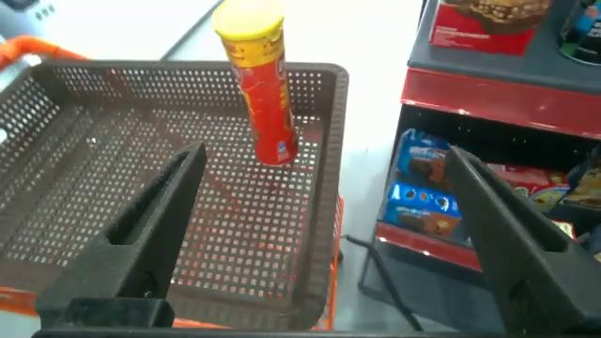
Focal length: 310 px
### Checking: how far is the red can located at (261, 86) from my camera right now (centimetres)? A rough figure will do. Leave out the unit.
31

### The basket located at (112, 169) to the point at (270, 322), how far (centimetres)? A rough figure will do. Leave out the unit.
34

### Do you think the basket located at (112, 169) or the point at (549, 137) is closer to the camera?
basket located at (112, 169)

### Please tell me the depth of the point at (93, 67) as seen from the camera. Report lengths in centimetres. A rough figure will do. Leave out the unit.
49

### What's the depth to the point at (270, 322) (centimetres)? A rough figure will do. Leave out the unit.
26

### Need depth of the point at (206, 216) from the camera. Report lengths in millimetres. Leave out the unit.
397

